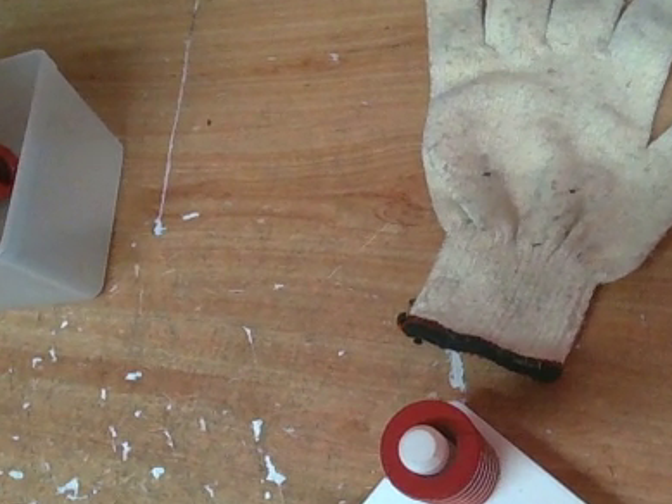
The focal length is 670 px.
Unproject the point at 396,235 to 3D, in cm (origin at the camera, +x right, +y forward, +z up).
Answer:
(2.7, 30.2, 0.7)

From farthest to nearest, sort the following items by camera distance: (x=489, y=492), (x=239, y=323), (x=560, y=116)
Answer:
(x=239, y=323)
(x=560, y=116)
(x=489, y=492)

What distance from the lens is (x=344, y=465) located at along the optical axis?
0.267m

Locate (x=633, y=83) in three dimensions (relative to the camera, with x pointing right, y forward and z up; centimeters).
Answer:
(12.6, 28.5, 7.1)

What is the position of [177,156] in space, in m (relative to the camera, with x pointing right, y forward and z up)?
(-0.085, 0.369, 0.051)

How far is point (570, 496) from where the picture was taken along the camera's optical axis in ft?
0.721

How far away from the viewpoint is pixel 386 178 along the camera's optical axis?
1.036 ft

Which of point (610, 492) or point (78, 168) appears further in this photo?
point (78, 168)

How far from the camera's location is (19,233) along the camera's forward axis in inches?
11.43

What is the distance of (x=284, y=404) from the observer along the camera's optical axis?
28.8cm

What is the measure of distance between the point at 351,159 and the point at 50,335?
0.592 ft

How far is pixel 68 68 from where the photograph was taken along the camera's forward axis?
0.432 meters

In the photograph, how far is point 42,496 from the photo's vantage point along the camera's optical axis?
313mm

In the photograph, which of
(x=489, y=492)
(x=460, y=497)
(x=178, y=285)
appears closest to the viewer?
(x=460, y=497)

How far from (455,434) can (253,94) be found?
236 mm

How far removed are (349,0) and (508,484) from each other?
10.33 inches

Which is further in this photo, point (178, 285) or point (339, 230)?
point (178, 285)

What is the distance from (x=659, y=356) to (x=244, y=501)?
0.175 meters

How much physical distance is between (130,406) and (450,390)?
0.500 ft

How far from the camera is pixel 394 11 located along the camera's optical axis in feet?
1.163

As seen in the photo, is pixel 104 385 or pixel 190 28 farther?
pixel 190 28

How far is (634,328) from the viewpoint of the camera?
0.249m

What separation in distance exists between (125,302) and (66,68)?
17.8 cm
